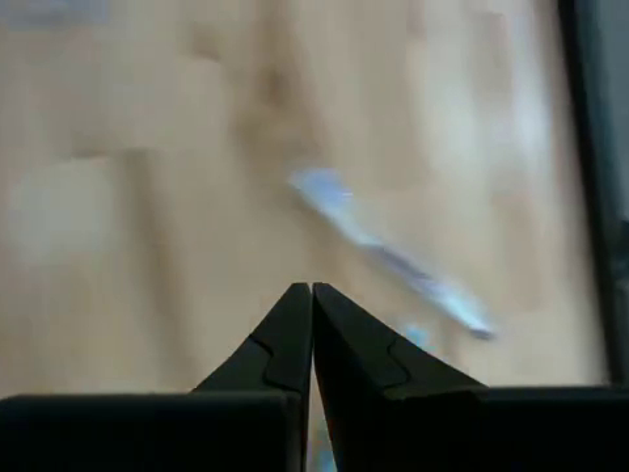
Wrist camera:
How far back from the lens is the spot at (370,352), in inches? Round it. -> 3
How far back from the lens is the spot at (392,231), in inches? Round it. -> 11
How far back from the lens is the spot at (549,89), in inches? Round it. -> 13
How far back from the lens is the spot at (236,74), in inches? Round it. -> 10
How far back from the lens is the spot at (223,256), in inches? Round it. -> 10
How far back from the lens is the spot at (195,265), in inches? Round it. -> 9
